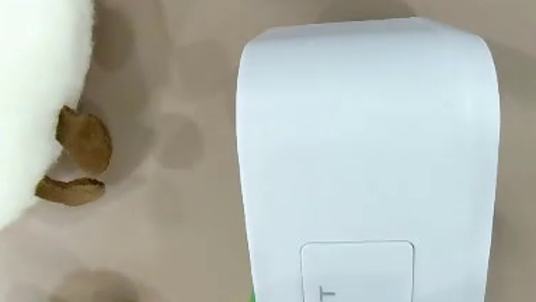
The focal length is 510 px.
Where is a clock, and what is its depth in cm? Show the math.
Location: (368, 222)
Endpoints: (248, 247), (492, 233)
Size in the image = √((492 − 248)² + (247 − 233)²) = 244 px
Real size ≈ 4.4 cm
Distance = focal length × real size ÷ size in the image = 510 × 4.4 ÷ 244 = 9.2 cm
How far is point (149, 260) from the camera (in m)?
0.181
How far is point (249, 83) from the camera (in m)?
0.082
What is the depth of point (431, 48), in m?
0.083
